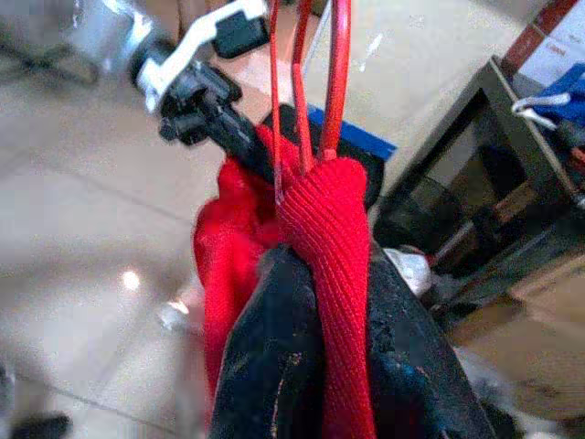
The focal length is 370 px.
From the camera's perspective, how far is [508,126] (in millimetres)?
897

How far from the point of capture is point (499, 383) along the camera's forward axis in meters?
0.947

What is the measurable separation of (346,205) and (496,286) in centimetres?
90.3

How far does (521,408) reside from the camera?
1.044 meters

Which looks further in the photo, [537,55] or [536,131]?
[537,55]

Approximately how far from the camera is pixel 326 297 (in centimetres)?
6.2

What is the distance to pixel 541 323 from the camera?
833mm

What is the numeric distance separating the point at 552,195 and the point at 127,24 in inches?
30.13

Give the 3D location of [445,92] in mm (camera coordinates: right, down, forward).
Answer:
(532, -425, 1267)

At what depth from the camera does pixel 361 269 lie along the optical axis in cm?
6.3

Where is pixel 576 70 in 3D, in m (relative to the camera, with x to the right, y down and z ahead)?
(0.714, -0.363, 0.920)

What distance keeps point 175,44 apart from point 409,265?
94.6 centimetres

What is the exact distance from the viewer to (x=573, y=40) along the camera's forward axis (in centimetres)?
98.0

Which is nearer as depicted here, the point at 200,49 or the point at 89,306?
the point at 200,49

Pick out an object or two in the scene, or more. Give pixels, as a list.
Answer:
- stiff hanger (337, 73)

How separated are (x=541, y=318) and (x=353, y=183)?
976 millimetres

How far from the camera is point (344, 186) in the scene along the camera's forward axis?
71 millimetres

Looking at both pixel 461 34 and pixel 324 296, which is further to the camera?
pixel 461 34
